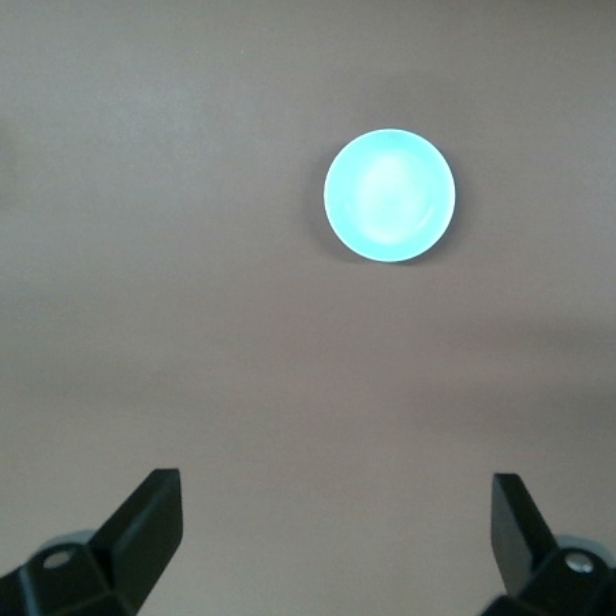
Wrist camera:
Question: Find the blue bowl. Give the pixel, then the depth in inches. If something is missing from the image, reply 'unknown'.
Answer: 389,193, 20.6 inches

